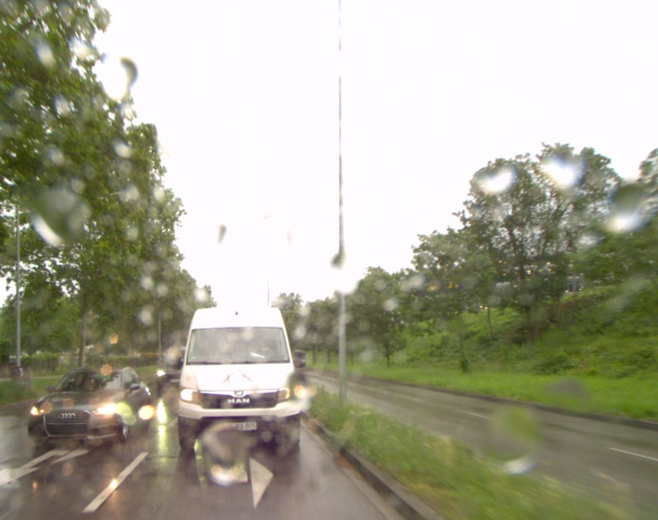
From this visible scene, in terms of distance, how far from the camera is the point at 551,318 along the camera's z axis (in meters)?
37.2

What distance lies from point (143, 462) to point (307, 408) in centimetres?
565

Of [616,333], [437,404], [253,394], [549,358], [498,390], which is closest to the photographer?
[253,394]

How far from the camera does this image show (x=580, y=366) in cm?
2569

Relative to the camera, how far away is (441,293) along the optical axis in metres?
33.4

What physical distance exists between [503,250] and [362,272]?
1649 inches

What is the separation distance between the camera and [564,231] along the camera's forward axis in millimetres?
32155

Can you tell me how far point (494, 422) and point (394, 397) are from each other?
280 inches

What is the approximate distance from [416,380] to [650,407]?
543 inches

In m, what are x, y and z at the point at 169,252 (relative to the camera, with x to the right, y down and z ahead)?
(-9.19, -0.50, 26.89)

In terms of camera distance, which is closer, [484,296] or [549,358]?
[549,358]

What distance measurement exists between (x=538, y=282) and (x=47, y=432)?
108 feet

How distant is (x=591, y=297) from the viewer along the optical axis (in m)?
35.6

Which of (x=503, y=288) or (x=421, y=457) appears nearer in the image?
(x=421, y=457)

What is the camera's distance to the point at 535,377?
26.3 m

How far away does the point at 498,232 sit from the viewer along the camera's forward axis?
34.9 m

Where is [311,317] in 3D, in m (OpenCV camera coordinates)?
(-3.04, 8.60, 72.33)

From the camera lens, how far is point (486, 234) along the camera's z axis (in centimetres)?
3677

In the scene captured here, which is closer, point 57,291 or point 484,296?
point 57,291

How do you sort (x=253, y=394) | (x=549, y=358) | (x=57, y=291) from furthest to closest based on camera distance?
(x=549, y=358) > (x=57, y=291) > (x=253, y=394)

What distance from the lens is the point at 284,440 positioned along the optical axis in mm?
7976

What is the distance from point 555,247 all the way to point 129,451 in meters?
32.6

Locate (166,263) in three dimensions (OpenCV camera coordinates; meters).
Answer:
(-9.51, 0.10, 27.23)
